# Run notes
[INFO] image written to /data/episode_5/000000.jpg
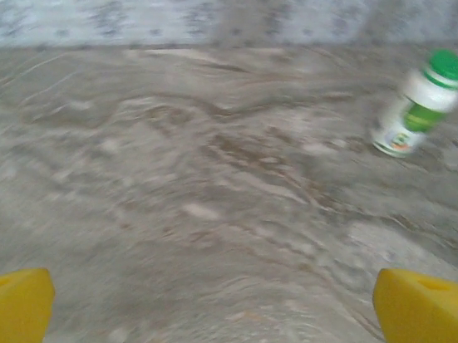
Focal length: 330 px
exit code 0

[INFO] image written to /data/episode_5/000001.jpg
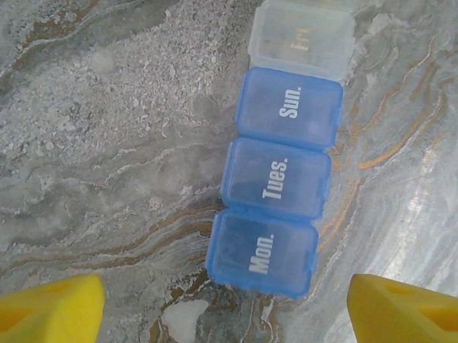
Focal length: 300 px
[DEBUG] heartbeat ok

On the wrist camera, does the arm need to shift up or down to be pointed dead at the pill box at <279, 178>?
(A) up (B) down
A
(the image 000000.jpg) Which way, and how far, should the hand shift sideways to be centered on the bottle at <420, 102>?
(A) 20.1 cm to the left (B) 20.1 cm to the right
B
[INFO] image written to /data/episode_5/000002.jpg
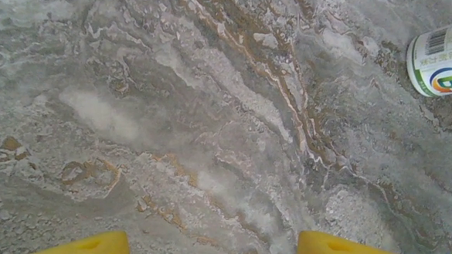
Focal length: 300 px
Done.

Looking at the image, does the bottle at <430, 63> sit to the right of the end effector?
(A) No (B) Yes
B
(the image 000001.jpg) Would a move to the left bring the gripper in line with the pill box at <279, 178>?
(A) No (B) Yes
A
